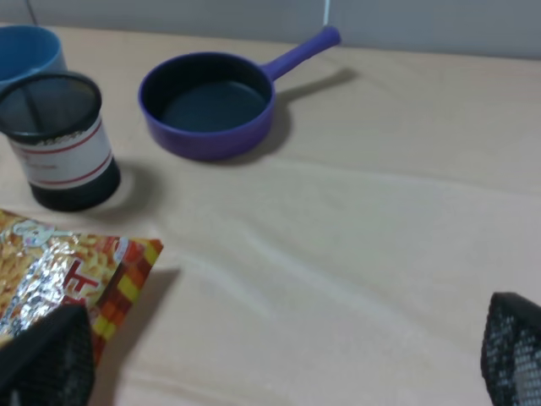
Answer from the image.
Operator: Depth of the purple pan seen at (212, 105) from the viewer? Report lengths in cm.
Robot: about 58.3 cm
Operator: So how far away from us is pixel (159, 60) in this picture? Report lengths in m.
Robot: about 0.649 m
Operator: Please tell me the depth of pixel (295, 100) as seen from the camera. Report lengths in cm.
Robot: about 59.8 cm
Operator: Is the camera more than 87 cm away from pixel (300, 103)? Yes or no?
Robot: no
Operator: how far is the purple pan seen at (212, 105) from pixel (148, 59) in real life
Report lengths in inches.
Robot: about 5.1 in
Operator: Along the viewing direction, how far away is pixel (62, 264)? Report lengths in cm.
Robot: about 37.6 cm
